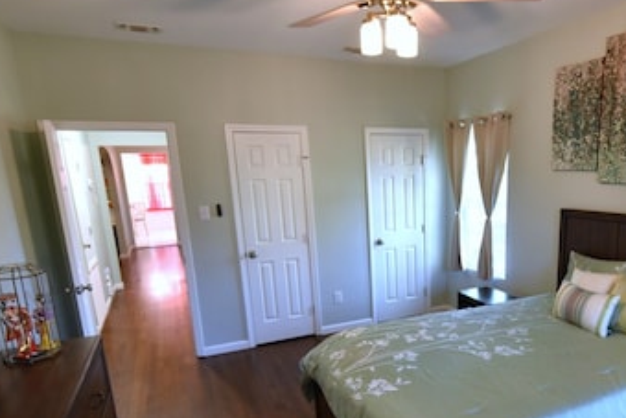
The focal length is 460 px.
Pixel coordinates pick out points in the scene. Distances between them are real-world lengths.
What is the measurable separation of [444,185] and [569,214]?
6.05ft

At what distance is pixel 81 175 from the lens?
634cm

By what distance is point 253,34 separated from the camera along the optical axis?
12.4ft

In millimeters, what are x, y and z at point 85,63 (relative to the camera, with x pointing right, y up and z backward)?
(-1593, 1024, -4079)

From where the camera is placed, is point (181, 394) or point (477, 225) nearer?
point (181, 394)

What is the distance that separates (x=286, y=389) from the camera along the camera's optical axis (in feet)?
11.4

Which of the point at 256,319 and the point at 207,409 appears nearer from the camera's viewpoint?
the point at 207,409

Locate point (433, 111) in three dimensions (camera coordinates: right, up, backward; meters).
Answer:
(1.28, 0.99, -4.77)

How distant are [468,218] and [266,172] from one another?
2.01m

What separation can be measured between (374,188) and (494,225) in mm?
1251

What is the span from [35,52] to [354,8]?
2739mm

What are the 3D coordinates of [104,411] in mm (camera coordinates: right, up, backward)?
(-910, -929, -2217)

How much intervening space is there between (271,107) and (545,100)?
7.64 ft

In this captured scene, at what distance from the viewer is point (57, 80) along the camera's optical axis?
4.04m

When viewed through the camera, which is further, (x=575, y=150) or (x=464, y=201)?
(x=464, y=201)

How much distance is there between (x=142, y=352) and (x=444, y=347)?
131 inches

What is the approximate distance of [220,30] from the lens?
3.71 meters

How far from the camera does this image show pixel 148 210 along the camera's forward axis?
12.1 m

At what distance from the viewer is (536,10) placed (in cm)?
294

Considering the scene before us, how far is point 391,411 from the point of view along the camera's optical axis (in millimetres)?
1688

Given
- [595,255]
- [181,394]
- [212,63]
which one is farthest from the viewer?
[212,63]

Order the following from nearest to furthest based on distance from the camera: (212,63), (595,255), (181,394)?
(595,255), (181,394), (212,63)

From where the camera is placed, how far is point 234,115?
14.2 feet
